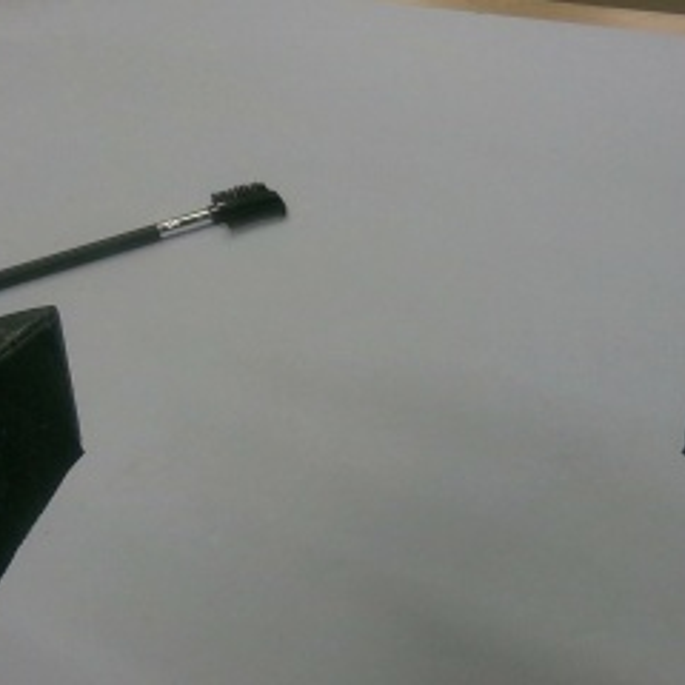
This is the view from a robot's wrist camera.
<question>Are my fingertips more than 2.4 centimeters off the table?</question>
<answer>Yes.</answer>
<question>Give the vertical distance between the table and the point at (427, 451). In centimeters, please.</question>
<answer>Its height is 0.0 centimeters.</answer>
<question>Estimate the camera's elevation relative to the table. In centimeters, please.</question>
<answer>It's 14.2 centimeters up.</answer>
